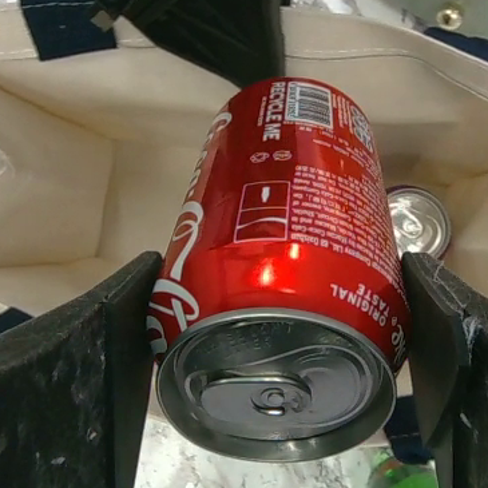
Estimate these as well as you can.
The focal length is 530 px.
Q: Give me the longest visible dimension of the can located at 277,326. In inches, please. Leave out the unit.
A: 4.4
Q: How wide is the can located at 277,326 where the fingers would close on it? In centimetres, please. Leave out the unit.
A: 6.0
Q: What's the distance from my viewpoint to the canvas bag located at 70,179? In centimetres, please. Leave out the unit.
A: 36.2
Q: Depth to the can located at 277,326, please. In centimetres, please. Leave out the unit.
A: 10.9
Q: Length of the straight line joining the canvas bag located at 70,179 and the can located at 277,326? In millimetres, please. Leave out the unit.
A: 301
